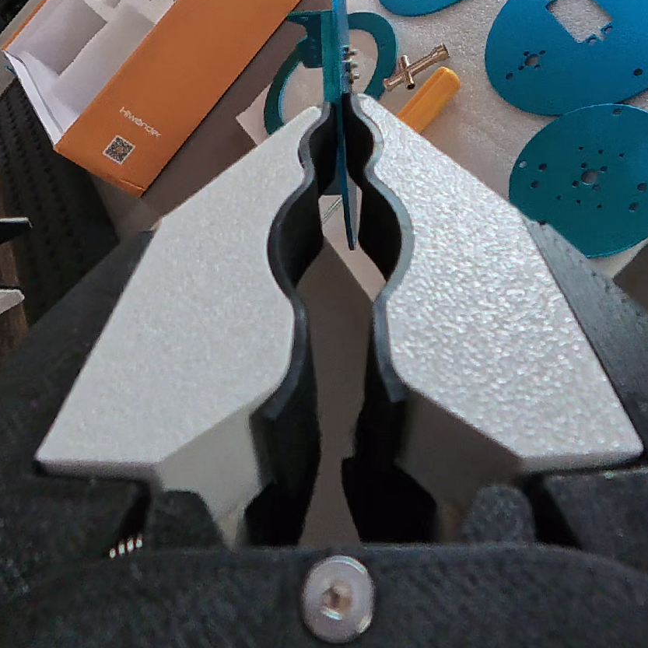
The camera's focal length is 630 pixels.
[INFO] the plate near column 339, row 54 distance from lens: 13 centimetres
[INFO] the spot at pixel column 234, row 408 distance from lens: 7 centimetres
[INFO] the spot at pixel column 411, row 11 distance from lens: 40 centimetres
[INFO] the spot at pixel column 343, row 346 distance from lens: 35 centimetres
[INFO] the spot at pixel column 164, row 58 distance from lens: 47 centimetres
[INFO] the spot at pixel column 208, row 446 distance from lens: 7 centimetres
